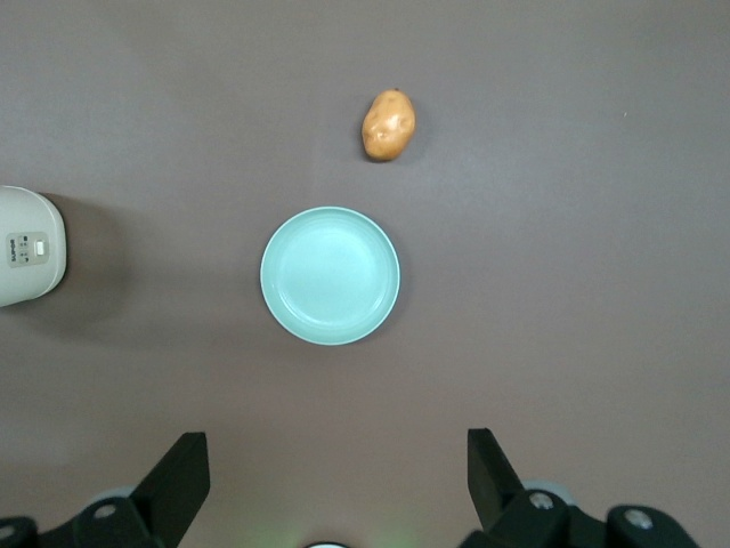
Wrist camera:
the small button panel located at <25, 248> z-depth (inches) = 21.8
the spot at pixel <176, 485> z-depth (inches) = 4.5
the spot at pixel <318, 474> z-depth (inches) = 27.1
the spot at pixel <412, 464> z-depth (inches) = 26.9
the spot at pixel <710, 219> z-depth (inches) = 24.9
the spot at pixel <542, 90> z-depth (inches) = 24.1
